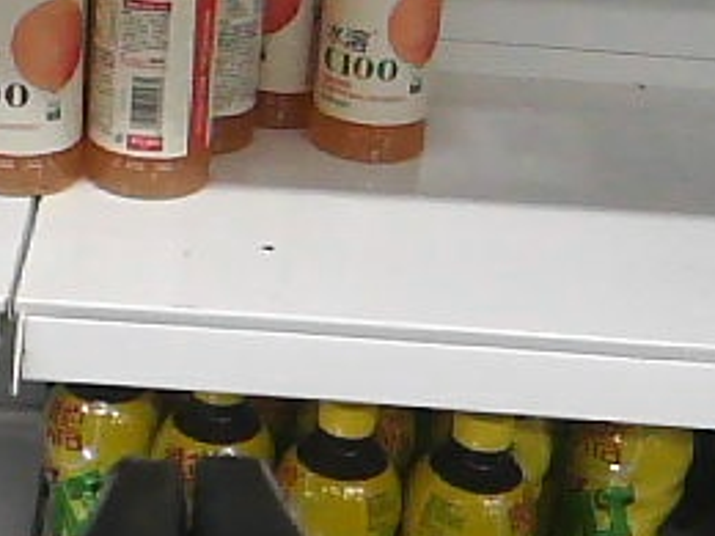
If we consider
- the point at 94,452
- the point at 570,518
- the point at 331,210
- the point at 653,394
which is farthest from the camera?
the point at 570,518

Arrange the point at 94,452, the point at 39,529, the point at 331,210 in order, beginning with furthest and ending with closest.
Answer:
the point at 39,529, the point at 94,452, the point at 331,210

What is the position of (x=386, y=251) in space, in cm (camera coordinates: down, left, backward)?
(-0.8, -1.3, -65.1)

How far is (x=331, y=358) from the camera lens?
580 millimetres

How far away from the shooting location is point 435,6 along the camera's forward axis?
28.24 inches

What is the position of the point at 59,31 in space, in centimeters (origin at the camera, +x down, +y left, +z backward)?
(-11.0, 13.9, -62.1)

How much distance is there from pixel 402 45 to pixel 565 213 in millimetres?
120

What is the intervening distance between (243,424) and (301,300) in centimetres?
14.6

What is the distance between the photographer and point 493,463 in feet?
2.344

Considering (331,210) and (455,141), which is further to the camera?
(455,141)

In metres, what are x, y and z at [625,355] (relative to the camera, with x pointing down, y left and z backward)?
(0.037, -0.111, -0.595)

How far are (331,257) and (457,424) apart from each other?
12.8cm

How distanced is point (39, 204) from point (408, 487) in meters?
0.250

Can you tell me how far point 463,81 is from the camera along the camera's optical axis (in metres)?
0.876

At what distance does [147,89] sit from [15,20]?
7.1 cm

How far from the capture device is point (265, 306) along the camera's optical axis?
0.588 meters

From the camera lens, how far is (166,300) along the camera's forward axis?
1.910 ft

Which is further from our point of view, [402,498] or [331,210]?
[402,498]

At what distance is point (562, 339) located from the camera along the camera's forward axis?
595mm

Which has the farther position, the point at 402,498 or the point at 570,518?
the point at 570,518

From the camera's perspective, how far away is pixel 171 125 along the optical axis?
2.141 feet

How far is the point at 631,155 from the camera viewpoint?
798mm

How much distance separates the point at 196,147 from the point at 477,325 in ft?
0.561
